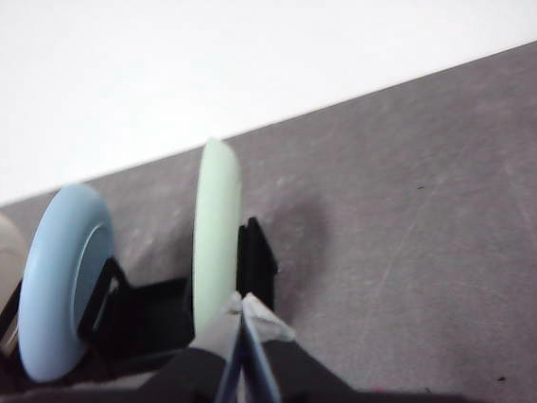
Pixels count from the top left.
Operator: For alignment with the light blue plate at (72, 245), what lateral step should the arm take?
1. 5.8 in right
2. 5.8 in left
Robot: 2
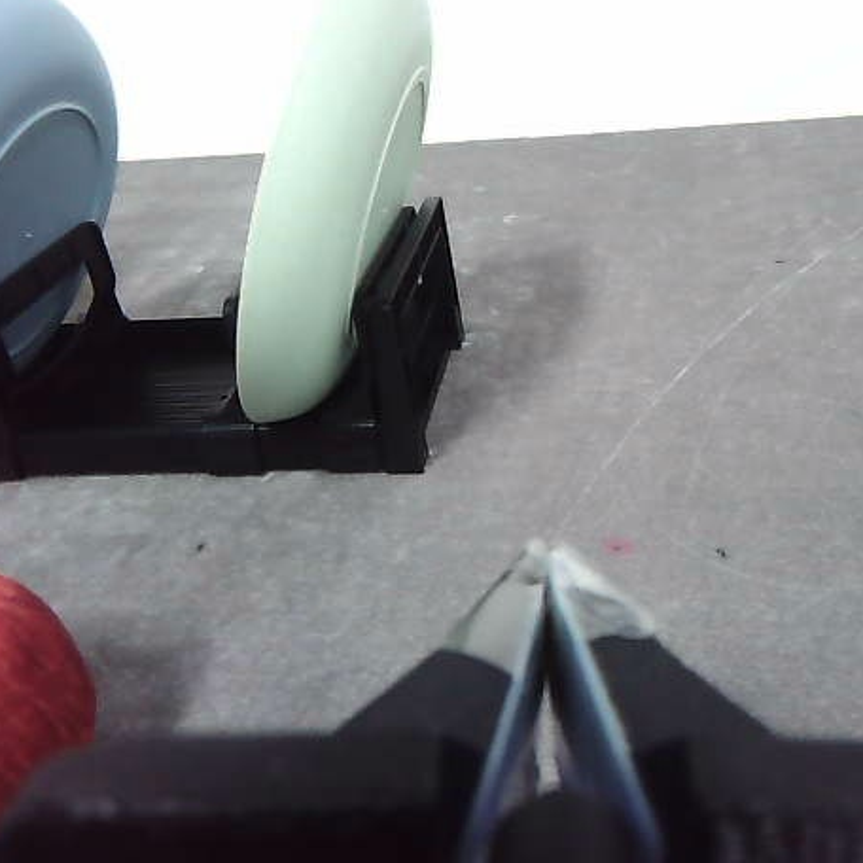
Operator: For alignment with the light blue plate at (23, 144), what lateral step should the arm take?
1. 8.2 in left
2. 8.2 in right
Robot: 1
